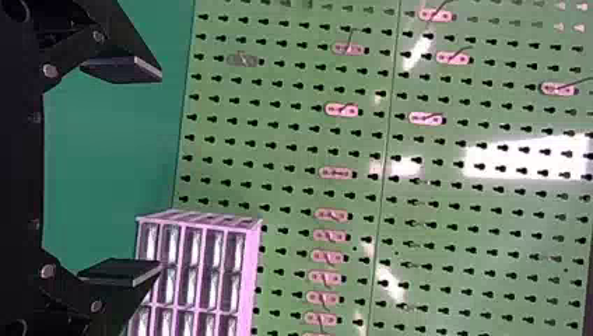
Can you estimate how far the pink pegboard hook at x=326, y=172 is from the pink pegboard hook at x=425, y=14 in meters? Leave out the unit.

0.444

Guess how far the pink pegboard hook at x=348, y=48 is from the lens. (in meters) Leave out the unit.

0.717

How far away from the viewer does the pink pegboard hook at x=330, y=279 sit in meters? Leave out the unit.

0.712

